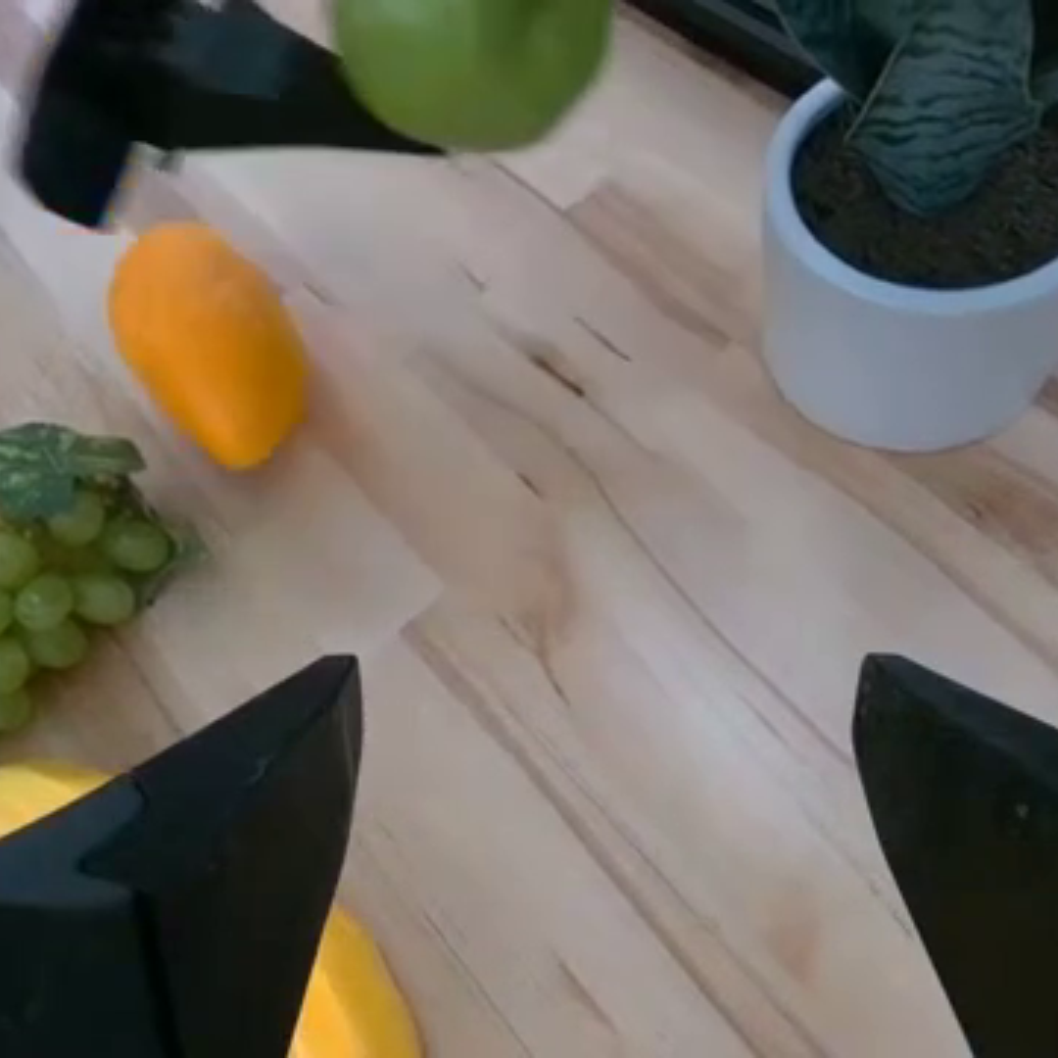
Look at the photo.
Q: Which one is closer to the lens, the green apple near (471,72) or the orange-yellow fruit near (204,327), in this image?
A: The green apple.
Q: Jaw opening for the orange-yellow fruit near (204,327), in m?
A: 0.056 meters.
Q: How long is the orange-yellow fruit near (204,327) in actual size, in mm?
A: 88 millimeters.
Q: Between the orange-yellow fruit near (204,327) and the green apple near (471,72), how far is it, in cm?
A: 15.6 centimeters.
